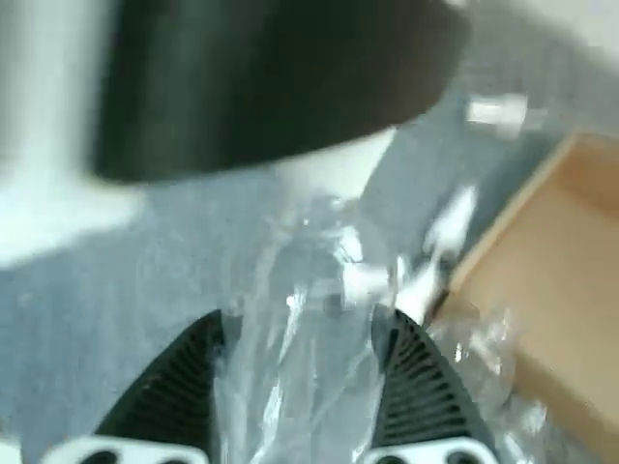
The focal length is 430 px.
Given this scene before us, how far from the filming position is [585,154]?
0.940 ft

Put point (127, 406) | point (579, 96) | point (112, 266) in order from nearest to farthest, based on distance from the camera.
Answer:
point (127, 406), point (112, 266), point (579, 96)

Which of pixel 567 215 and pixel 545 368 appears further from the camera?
pixel 567 215

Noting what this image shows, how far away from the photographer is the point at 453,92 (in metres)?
0.36

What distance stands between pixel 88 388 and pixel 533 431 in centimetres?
23.3

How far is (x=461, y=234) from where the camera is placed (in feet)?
0.88

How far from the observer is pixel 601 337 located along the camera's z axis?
25.2 centimetres

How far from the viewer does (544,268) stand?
0.28 metres

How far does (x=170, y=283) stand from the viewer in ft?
0.87

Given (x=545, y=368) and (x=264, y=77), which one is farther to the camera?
(x=545, y=368)

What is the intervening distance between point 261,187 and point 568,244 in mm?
208

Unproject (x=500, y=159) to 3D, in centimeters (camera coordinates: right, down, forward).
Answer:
(13.4, -5.4, 32.5)

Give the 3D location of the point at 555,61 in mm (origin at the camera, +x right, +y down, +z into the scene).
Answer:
(207, -151, 386)

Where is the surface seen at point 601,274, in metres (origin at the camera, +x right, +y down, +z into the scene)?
(0.176, 0.026, 0.275)

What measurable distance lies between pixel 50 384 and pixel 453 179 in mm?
278

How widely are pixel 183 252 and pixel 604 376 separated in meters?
0.25

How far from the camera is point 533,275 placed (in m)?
0.27

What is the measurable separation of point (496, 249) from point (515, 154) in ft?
0.30

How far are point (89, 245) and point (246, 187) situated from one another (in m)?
0.11

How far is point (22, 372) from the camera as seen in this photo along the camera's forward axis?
233 mm

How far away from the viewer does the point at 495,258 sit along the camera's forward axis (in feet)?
0.91

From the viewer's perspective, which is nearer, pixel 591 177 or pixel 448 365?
pixel 448 365

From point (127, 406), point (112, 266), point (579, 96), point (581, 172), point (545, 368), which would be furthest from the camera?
point (579, 96)
